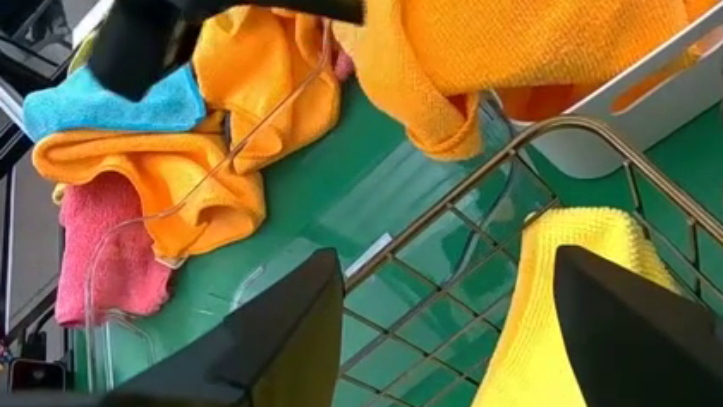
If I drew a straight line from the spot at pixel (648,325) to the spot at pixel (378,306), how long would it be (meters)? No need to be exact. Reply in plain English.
The straight-line distance between the spot at pixel (648,325) and the spot at pixel (378,306) is 0.28 meters.
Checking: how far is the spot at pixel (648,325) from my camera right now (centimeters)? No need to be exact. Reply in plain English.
Measured from the camera, the spot at pixel (648,325) is 7 centimeters away.
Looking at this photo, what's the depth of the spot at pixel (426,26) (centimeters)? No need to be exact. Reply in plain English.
The distance between the lens and the spot at pixel (426,26) is 23 centimeters.
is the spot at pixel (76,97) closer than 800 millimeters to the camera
yes
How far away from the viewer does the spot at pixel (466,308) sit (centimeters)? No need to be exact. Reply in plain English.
The spot at pixel (466,308) is at a depth of 31 centimeters.
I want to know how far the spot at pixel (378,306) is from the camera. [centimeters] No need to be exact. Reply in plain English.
Looking through the camera, the spot at pixel (378,306) is about 34 centimeters away.
